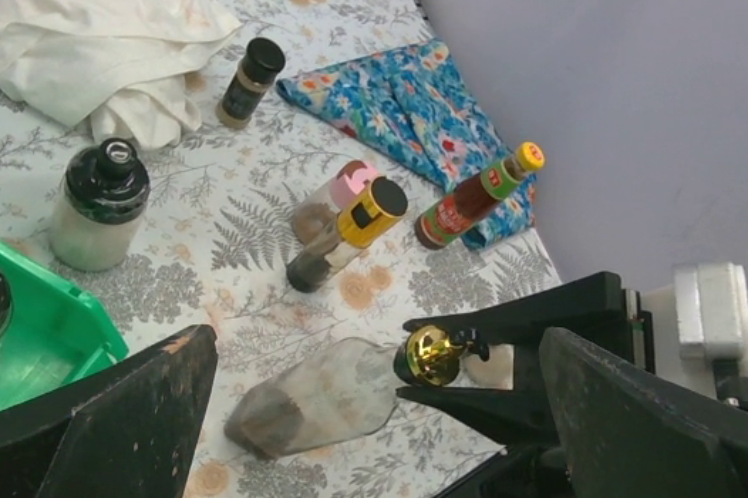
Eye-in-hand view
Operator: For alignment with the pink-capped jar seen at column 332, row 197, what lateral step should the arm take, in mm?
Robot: left: 52 millimeters
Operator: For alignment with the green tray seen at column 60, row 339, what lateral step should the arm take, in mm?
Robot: left: 257 millimeters
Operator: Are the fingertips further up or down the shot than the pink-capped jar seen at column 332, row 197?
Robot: down
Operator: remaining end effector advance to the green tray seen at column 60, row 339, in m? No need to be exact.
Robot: about 0.16 meters
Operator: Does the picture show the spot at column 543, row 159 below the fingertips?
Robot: nope
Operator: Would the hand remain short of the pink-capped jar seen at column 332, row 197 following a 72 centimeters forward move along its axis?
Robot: nope
